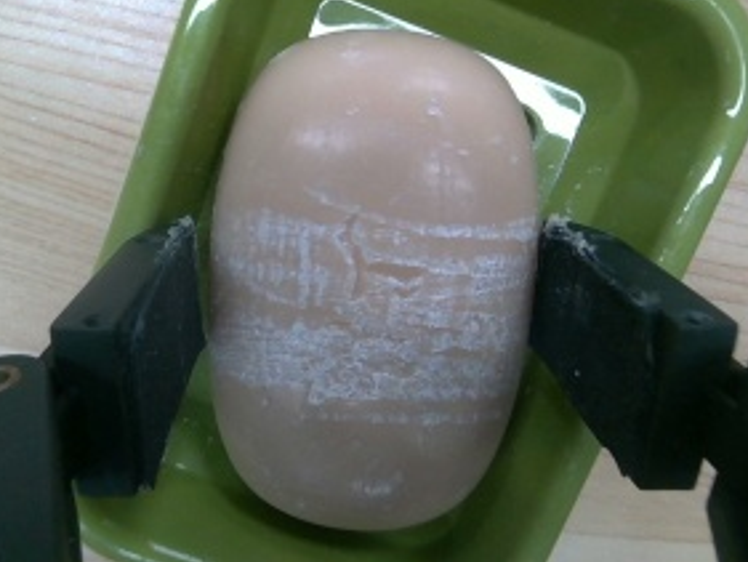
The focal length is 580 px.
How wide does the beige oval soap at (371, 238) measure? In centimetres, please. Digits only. 4.8
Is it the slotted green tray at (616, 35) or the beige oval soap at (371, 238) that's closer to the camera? beige oval soap
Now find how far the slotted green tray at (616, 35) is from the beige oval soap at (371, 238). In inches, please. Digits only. 2.6
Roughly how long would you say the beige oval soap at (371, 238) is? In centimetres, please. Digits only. 7.6
